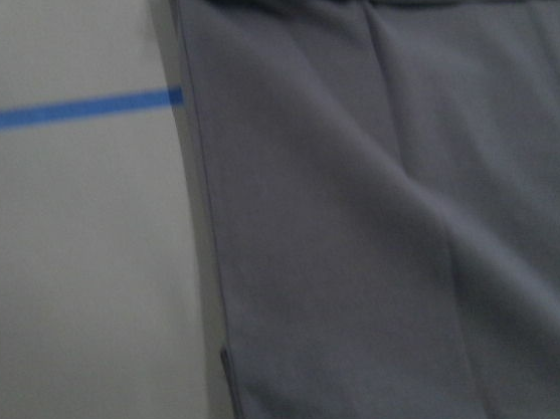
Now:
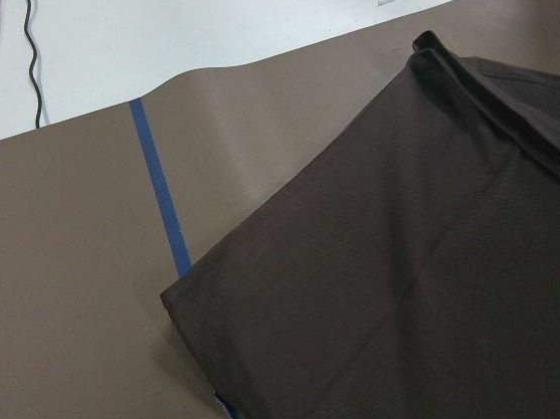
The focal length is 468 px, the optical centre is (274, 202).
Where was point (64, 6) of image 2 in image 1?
out of view
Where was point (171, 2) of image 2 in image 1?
out of view
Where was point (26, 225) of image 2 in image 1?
out of view
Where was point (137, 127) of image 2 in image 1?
out of view
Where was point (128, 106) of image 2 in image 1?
out of view
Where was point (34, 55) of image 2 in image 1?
out of view
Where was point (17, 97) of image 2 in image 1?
out of view
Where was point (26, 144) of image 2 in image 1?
out of view
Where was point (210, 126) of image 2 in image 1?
out of view
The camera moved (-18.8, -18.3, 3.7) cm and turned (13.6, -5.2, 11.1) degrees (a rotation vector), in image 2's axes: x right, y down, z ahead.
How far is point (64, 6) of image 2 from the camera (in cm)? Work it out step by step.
Match in image 1: out of view, so can't triangulate
Estimated depth ~ 60.4 cm
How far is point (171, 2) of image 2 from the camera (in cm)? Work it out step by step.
Match in image 1: out of view, so can't triangulate
Estimated depth ~ 59.8 cm
